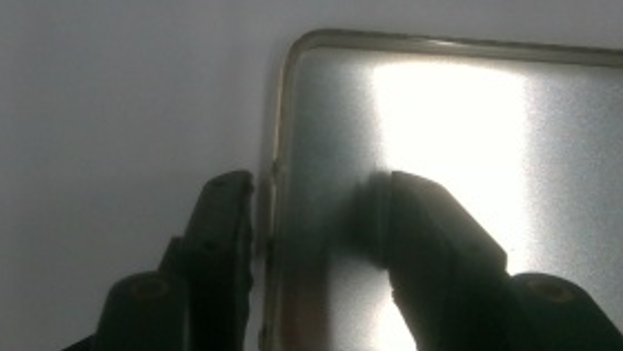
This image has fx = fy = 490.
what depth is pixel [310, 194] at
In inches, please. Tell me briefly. In this image, the depth of pixel [310, 194] is roughly 4.3 inches.
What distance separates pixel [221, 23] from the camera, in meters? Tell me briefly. The distance from the camera to pixel [221, 23] is 0.105 meters.
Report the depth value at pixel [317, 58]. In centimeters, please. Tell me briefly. The range from the camera to pixel [317, 58] is 10.6 centimeters.
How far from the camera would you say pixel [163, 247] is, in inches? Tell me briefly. In camera coordinates, pixel [163, 247] has a depth of 3.6 inches.
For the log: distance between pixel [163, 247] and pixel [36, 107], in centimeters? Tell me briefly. The direct distance between pixel [163, 247] and pixel [36, 107] works out to 3.6 centimeters.
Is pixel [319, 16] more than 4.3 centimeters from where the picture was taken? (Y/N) Y.
